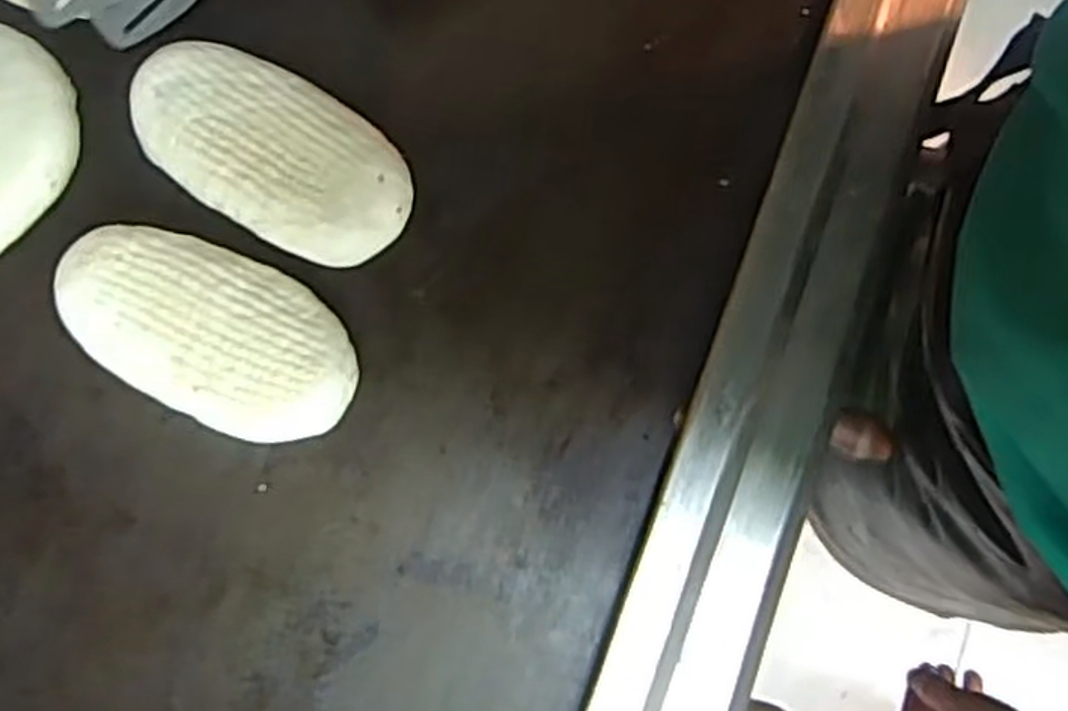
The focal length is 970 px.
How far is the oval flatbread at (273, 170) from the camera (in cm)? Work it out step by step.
Opposite edges: (135, 71), (402, 234)
True span ~ 14.2 cm
Span in pixels = sqrt((402 - 135)**2 + (234 - 71)**2) = 313 px
Distance from the camera = focal length * true span / span in pixels = 970 * 14.2 / 313 = 44.0 cm
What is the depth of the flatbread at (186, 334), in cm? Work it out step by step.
Opposite edges: (62, 255), (349, 405)
True span ~ 14.3 cm
Span in pixels = sqrt((349 - 62)**2 + (405 - 255)**2) = 324 px
Distance from the camera = focal length * true span / span in pixels = 970 * 14.3 / 324 = 42.8 cm
